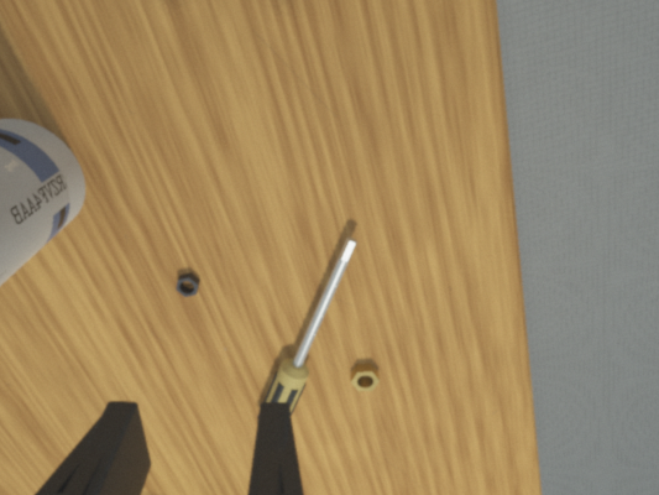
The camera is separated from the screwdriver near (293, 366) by 24.3 cm.
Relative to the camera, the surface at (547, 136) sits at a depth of 109.2 cm.
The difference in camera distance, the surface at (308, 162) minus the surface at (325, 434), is -7.4 cm.
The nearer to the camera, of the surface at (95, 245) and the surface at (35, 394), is the surface at (95, 245).
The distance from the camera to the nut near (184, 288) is 23.2 cm.
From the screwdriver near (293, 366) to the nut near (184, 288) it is 6.5 cm.
